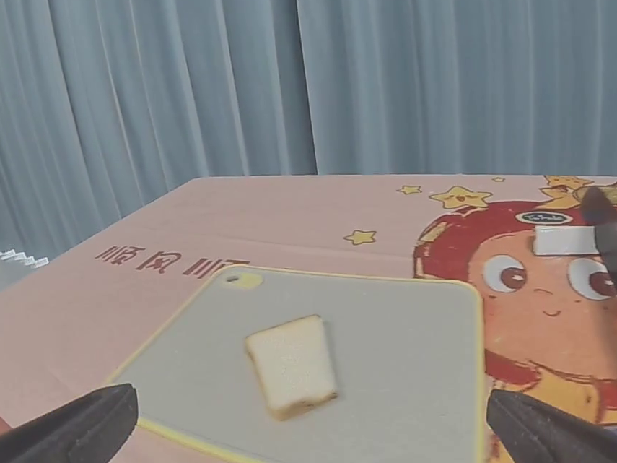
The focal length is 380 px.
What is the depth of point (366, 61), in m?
1.03
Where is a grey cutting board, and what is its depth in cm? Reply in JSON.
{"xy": [399, 438], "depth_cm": 18.6}
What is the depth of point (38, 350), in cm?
28.9
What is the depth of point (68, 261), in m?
0.47
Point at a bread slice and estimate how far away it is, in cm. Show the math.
Position in the image: (294, 365)
Edge pixels: (258, 380), (330, 356)
Size in pixels = sqrt((330 - 258)**2 + (380 - 356)**2) = 76 px
Actual size ~ 5.1 cm
Depth = focal length * actual size / size in pixels = 380 * 5.1 / 76 = 25.5 cm
